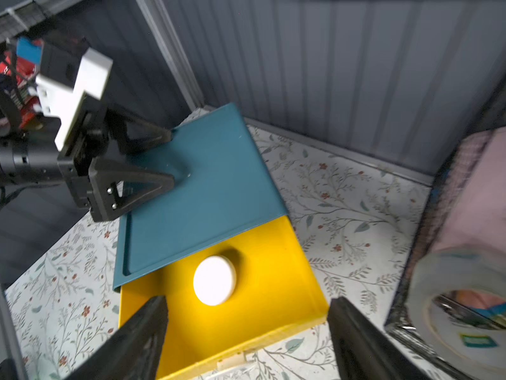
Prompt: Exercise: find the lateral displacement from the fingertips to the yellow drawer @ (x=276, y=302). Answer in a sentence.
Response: Measured left/right from the fingertips, the yellow drawer @ (x=276, y=302) sits 2.7cm right.

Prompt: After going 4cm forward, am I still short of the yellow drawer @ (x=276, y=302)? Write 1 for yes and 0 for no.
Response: 1

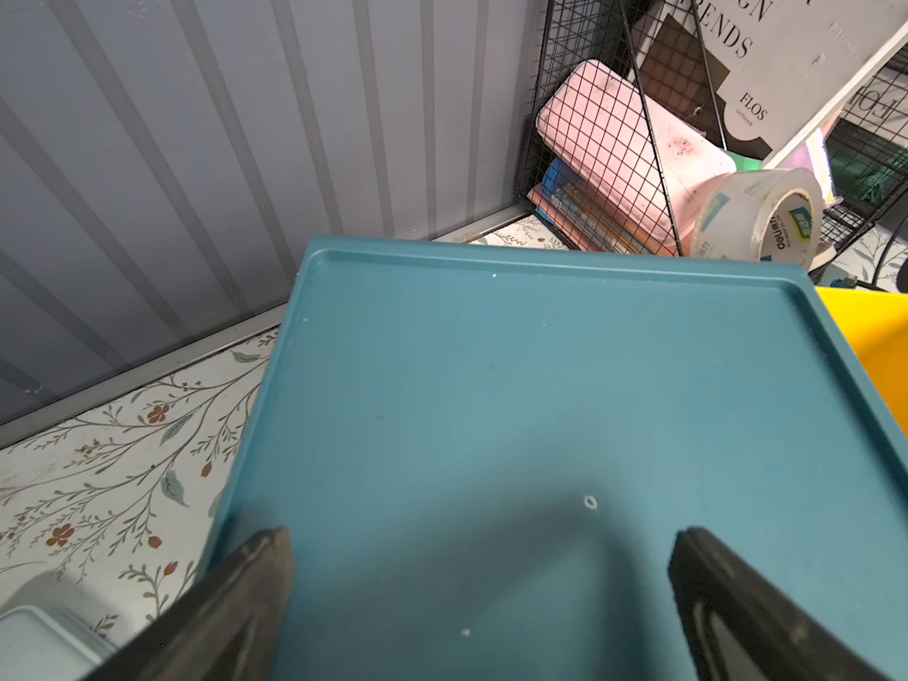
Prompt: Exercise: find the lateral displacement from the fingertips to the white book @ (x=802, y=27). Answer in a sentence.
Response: Measured left/right from the fingertips, the white book @ (x=802, y=27) sits 23.7cm right.

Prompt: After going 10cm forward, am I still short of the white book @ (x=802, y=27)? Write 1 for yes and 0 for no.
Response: 1

